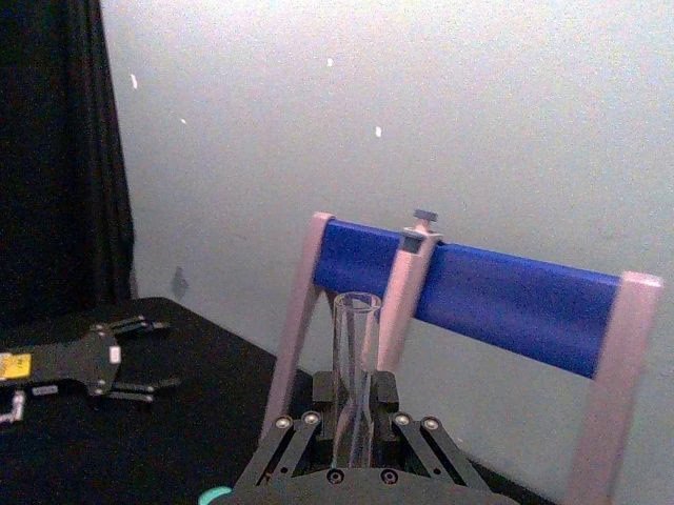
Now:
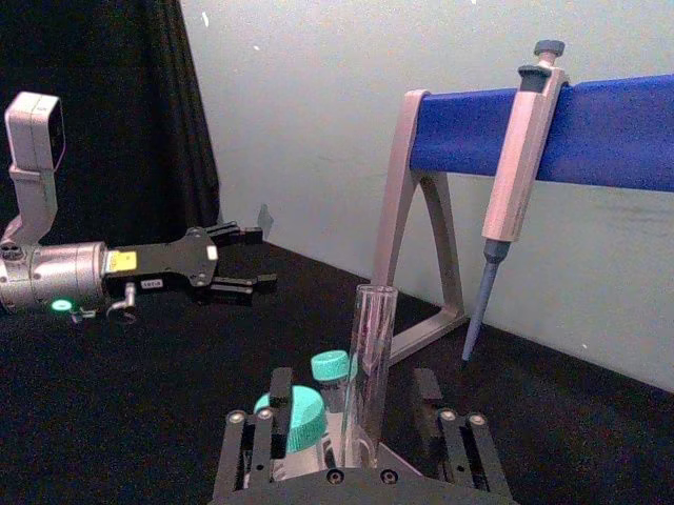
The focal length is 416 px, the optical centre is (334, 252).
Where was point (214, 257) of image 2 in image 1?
[116, 359]
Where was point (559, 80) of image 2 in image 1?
[433, 242]
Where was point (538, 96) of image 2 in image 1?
[415, 256]
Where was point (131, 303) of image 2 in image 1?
[18, 416]
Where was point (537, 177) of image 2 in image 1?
[415, 315]
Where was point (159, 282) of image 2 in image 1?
[53, 388]
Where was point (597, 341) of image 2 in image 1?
[470, 437]
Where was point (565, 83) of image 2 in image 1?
[438, 242]
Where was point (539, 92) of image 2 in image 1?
[416, 253]
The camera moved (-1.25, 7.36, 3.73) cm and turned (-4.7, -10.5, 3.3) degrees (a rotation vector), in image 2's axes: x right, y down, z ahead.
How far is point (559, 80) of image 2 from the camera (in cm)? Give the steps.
Same point in image 1: (433, 242)
Lens distortion: small
With the camera's turn undone = (433, 242) rotated by (4.7, 10.5, -3.3) degrees = (517, 197)
Shift in y = 197 − 80 = 117 px
Pixels from centre = 197 − 252 = -55 px
Depth = (focal length × move down − pixels from centre × move ahead) ÷ shift = (416 × 7.36 − (-55) × 3.73) ÷ 117 = (3061.76 − (-205.15)) ÷ 117 = 3266.91 ÷ 117 = 27.9 cm
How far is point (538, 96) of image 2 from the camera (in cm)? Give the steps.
Same point in image 1: (415, 256)
Lens distortion: small
With the camera's turn undone = (415, 256) rotated by (4.7, 10.5, -3.3) degrees = (498, 214)
Shift in y = 214 − 96 = 118 px
Pixels from centre = 214 − 252 = -38 px
Depth = (focal length × move down − pixels from centre × move ahead) ÷ shift = (416 × 7.36 − (-38) × 3.73) ÷ 118 = (3061.76 − (-141.74)) ÷ 118 = 3203.5 ÷ 118 = 27.1 cm
